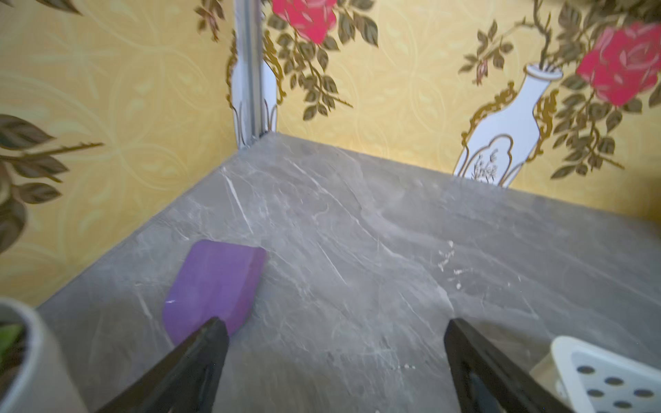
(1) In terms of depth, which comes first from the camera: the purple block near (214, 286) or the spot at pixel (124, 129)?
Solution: purple block near (214, 286)
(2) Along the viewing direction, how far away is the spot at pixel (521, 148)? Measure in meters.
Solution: 0.478
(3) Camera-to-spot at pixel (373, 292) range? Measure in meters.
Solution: 0.245
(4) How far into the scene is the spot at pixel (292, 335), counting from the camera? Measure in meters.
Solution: 0.200
